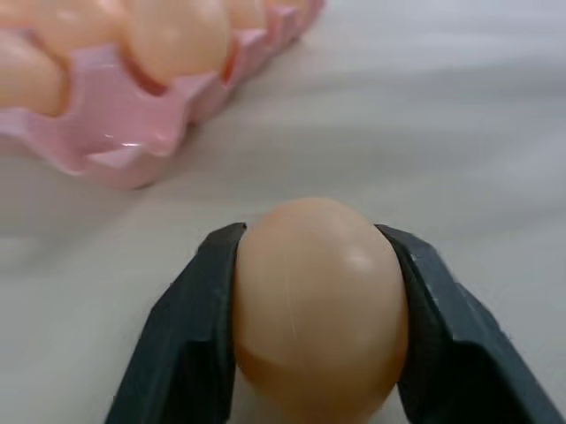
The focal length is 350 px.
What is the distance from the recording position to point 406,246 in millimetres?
78

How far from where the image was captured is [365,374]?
6.5 cm

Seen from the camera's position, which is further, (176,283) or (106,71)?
(106,71)

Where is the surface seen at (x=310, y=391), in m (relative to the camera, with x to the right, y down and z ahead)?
(0.005, 0.034, 0.066)

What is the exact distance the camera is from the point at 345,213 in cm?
8.1

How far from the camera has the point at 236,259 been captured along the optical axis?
77 millimetres

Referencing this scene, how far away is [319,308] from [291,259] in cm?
1.1

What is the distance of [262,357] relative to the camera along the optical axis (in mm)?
67

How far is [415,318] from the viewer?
0.218 feet

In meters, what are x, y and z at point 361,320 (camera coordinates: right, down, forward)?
(0.015, 0.020, 0.065)

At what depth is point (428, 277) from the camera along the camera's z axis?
6.8 cm

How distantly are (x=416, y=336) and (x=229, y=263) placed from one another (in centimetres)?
3.9

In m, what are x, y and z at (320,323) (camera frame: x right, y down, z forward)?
(0.007, 0.020, 0.064)

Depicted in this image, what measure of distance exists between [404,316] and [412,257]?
1.3cm

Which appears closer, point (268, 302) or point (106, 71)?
point (268, 302)

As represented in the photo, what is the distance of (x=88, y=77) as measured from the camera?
4.90 inches

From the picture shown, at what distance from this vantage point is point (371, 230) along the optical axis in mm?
79

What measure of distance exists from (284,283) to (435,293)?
0.03 metres

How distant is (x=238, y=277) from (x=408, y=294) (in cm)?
3.5
